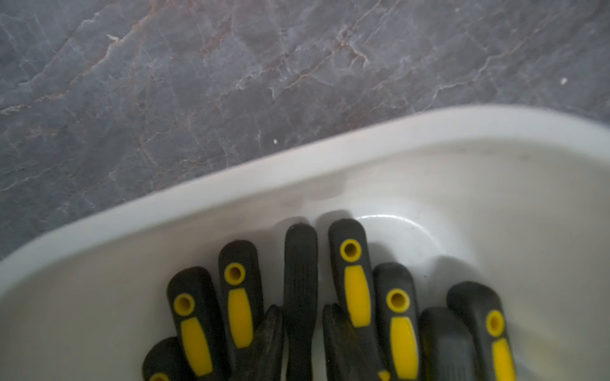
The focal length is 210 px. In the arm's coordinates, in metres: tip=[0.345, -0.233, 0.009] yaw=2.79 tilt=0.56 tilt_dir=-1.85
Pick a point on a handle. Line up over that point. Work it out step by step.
Handle: pixel (191, 294)
Where the gripper would land: (303, 313)
Offset right in the image ≈ -0.044 m
Offset up in the image ≈ 0.013 m
Image right, in the arm's axes = (cos(yaw), sin(yaw)) = (cos(2.79), sin(2.79)) = (-0.939, 0.344)
Image up, in the arm's axes = (-sin(yaw), cos(yaw)) = (-0.344, -0.939)
Move = offset right × image right + offset up × image up = -0.044 × (-0.939, 0.344) + 0.013 × (-0.344, -0.939) = (0.037, -0.027) m
Goal = tip + move = (0.345, -0.233) + (0.037, -0.027) = (0.382, -0.260) m
Length of the move = √(0.037² + (-0.027)²) = 0.046 m
Lined up before the move (within 0.02 m)? 0.046 ≥ 0.02, so no
